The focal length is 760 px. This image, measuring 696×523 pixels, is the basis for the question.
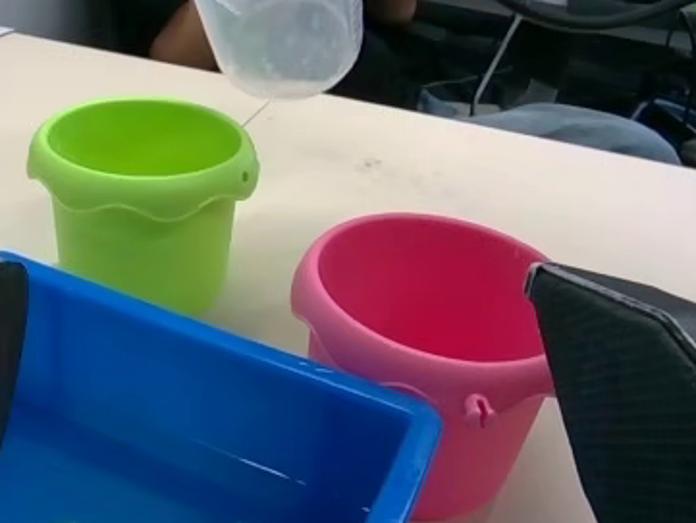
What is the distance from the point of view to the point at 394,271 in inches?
14.26

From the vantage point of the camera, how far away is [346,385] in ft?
0.879

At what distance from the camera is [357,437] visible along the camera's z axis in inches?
10.75

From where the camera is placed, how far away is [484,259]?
353mm

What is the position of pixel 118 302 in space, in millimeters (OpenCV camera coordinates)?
(-90, 16, 289)

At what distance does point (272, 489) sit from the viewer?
0.298 meters

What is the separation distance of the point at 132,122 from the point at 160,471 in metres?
0.206

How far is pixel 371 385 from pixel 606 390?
18.8 cm

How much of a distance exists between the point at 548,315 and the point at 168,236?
11.35 inches

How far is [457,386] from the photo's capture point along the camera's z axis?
0.271 meters

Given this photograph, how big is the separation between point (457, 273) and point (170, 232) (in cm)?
13.8

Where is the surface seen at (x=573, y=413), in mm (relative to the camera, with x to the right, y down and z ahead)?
(26, 18, 94)

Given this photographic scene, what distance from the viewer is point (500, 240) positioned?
0.347 meters

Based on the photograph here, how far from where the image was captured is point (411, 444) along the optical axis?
24.9cm

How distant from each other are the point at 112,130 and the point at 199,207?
94 mm

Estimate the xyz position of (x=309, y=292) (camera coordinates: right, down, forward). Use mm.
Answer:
(-16, 12, 297)

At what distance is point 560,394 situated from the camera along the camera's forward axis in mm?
99

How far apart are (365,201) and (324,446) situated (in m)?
0.306
